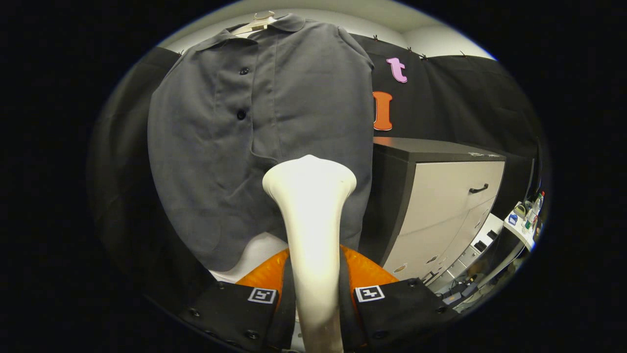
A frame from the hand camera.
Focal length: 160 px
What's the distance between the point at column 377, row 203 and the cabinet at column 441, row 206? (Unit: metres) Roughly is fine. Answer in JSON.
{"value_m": 0.14}
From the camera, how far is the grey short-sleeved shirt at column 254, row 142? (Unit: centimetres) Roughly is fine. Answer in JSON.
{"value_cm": 22}
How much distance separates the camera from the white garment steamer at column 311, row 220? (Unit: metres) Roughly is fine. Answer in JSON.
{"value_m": 0.12}
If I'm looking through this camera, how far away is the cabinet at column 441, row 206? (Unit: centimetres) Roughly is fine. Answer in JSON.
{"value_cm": 25}
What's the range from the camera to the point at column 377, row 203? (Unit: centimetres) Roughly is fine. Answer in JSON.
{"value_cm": 30}
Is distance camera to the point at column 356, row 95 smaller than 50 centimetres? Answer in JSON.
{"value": true}
